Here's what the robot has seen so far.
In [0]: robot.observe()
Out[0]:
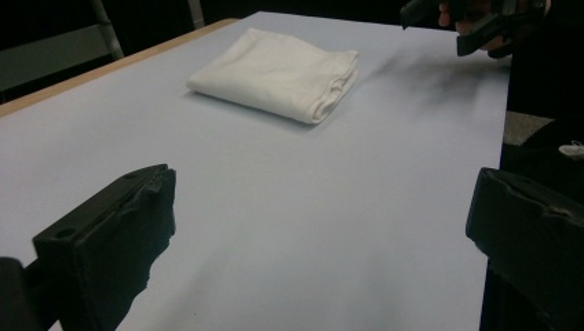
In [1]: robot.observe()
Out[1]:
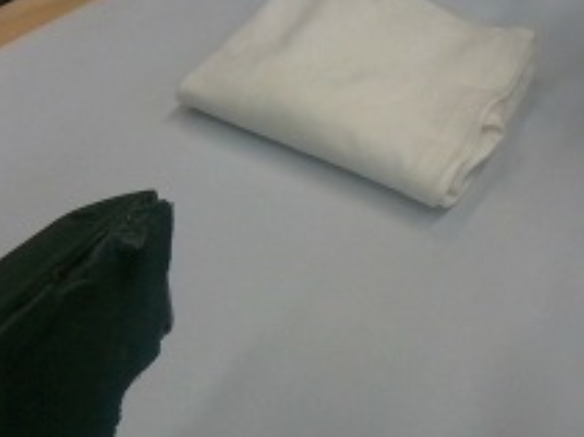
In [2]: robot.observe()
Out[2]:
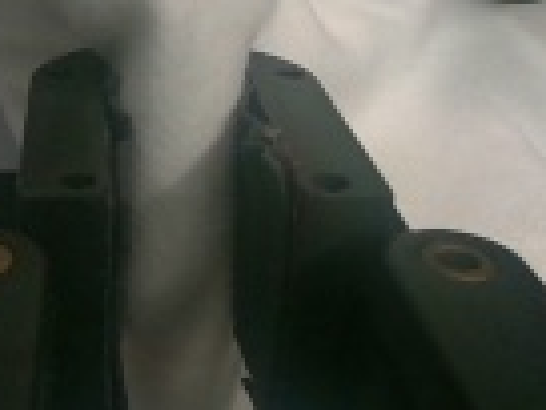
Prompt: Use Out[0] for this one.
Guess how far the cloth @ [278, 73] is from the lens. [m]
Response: Approximately 0.338 metres.

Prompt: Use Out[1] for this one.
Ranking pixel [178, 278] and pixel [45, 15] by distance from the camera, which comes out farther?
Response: Pixel [45, 15].

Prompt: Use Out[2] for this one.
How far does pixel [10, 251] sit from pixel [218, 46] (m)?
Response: Approximately 0.034 metres.

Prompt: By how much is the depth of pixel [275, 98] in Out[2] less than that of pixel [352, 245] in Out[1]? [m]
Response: 0.193 metres.

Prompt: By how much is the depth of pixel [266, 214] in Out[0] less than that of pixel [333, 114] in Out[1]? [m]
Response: 0.089 metres.

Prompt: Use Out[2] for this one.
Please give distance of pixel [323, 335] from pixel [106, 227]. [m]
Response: Approximately 0.021 metres.

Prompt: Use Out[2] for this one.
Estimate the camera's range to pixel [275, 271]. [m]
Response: Approximately 0.081 metres.

